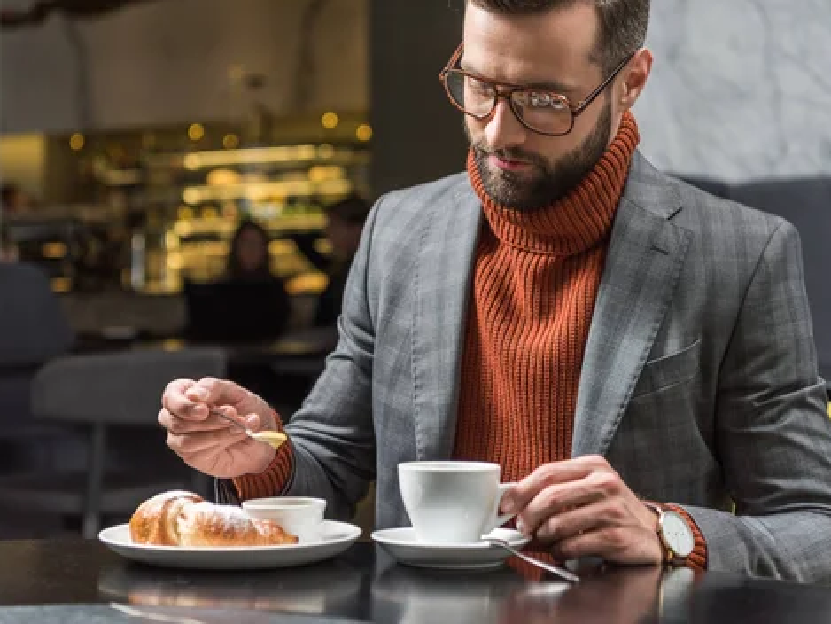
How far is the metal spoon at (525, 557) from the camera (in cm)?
171.4
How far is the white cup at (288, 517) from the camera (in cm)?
179.1
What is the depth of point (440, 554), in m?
1.73
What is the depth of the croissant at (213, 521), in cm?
176.6
